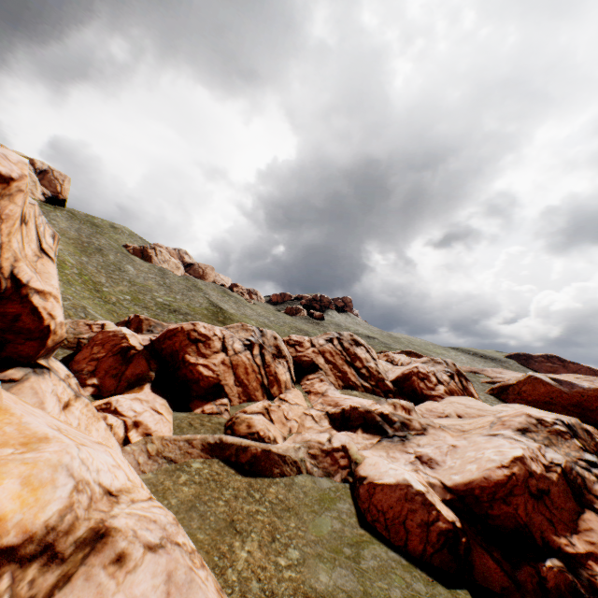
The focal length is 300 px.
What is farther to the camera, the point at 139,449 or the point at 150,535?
the point at 139,449

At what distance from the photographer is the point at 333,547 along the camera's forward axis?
14.1 m

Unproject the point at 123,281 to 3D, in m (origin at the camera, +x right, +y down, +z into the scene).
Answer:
(-34.09, -3.36, 58.19)

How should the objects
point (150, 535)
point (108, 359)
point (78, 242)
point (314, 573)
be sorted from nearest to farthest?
point (150, 535)
point (314, 573)
point (108, 359)
point (78, 242)

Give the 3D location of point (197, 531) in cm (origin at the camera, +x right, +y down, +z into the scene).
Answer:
(-460, 1054, 1358)

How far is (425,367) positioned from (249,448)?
32349 mm

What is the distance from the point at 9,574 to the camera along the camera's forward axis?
5.80 m

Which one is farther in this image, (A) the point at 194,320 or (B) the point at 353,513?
(A) the point at 194,320

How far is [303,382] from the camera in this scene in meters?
36.6

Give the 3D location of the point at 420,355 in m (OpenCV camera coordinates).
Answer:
(26.43, 12.35, 65.31)

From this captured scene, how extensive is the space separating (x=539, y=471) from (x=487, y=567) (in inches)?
246

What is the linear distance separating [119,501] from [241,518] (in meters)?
8.26

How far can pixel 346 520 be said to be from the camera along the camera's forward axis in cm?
1592

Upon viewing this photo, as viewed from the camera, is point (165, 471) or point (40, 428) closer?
point (40, 428)

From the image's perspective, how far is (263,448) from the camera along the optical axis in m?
19.5

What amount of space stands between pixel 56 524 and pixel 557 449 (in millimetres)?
25849

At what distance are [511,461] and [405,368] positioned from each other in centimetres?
2558

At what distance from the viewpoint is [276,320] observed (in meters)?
76.5

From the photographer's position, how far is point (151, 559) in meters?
7.55

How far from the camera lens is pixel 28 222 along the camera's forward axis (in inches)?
529

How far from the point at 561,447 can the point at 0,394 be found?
2881 cm

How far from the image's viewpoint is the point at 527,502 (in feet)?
50.8

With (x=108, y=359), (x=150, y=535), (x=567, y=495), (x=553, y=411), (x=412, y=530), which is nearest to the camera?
(x=150, y=535)
